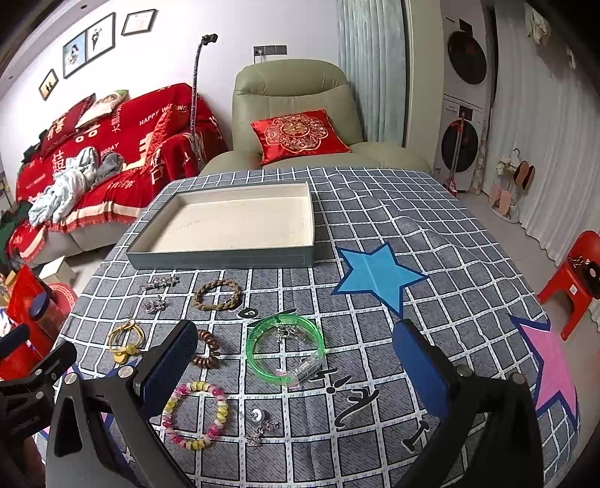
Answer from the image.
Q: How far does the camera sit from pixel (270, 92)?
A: 111.6 cm
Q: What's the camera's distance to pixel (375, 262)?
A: 30.1 cm
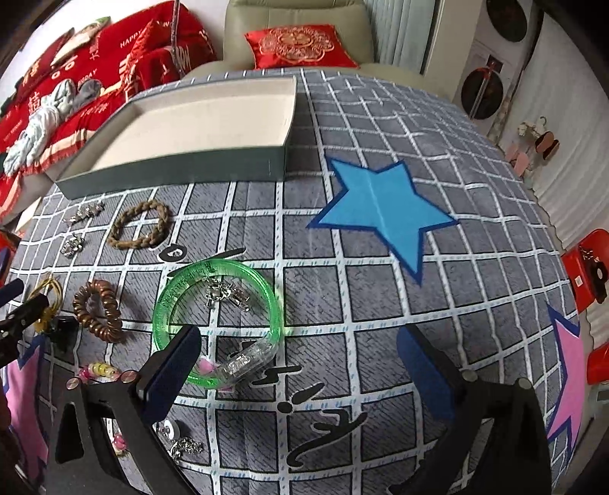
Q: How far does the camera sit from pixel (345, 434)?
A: 9.6 cm
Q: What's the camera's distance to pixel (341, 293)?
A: 13.9 cm
